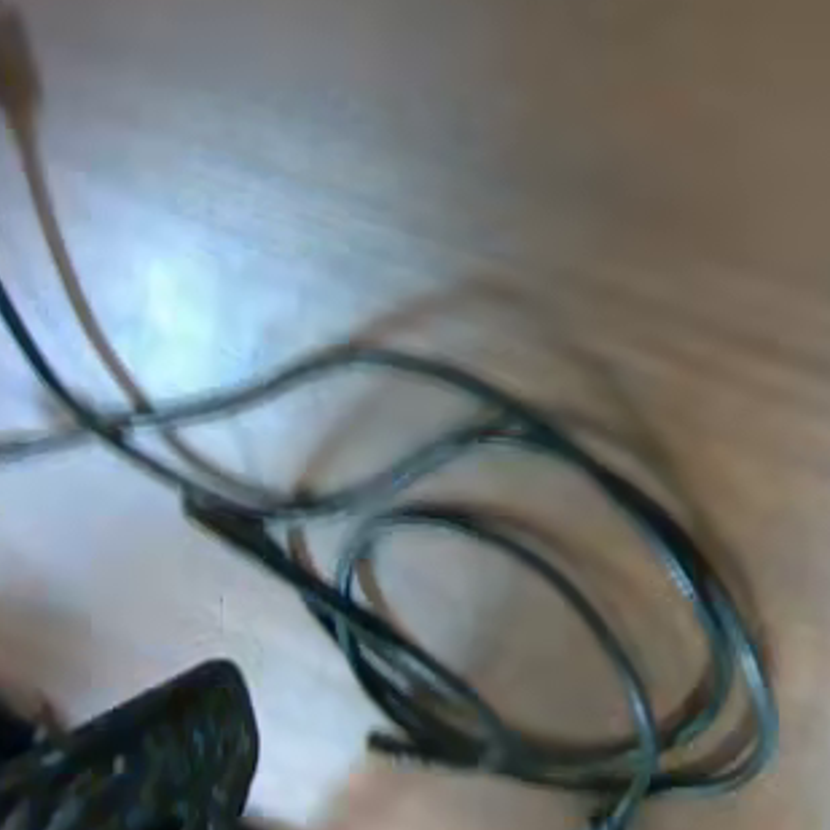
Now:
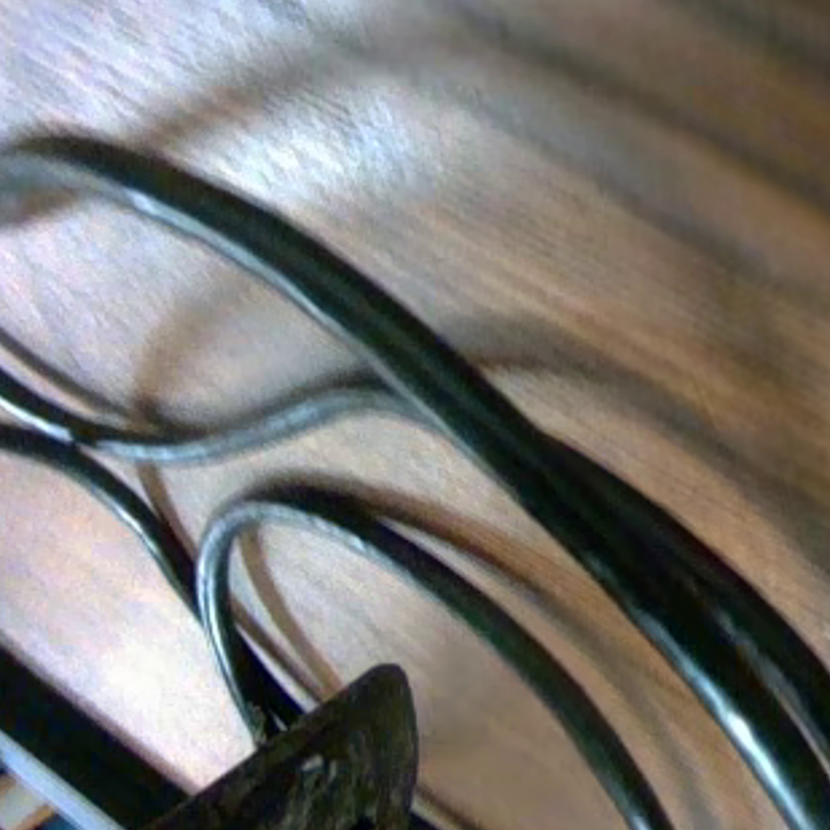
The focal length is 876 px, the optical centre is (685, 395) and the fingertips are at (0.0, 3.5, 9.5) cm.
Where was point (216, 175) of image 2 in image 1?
[400, 351]
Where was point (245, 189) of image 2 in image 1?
[415, 356]
